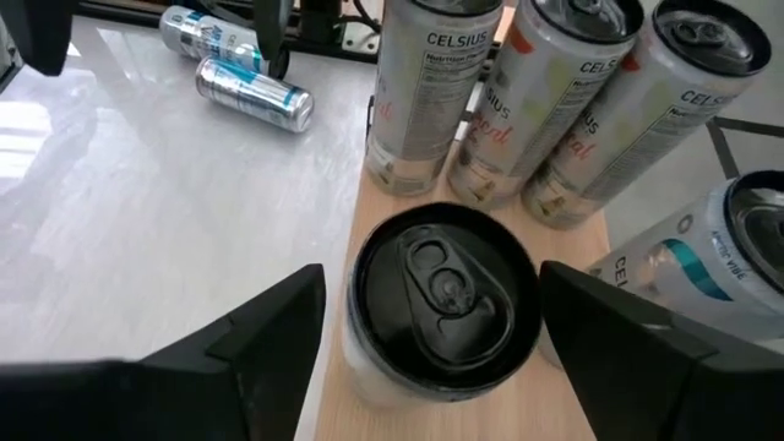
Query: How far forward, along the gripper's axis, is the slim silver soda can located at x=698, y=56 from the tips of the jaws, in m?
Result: 0.095 m
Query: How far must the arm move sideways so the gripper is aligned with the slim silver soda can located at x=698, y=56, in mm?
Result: Right 128 mm
